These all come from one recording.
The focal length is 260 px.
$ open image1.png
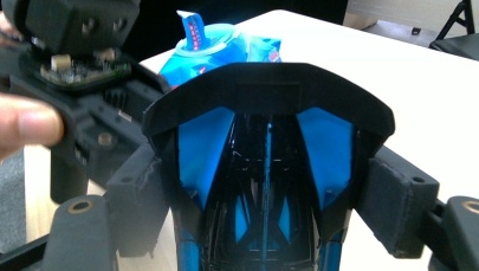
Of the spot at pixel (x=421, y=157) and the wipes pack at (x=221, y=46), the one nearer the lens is the spot at pixel (x=421, y=157).
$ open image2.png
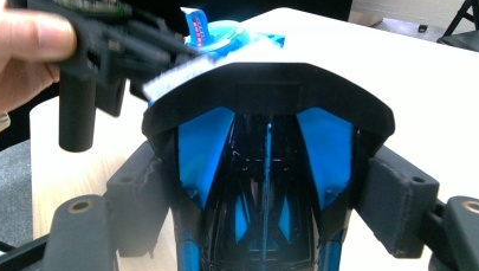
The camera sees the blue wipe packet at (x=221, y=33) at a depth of 14 inches.
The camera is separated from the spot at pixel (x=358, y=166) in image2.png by 3 inches.
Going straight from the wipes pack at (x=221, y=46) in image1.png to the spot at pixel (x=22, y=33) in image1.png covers 10 inches.
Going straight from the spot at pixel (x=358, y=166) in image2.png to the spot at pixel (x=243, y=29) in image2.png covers 13 inches.
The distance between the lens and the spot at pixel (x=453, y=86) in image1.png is 14 inches.
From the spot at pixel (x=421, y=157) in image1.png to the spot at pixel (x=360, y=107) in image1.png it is 10 inches.
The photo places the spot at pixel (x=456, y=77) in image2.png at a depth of 13 inches.
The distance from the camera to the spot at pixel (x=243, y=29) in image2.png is 15 inches.
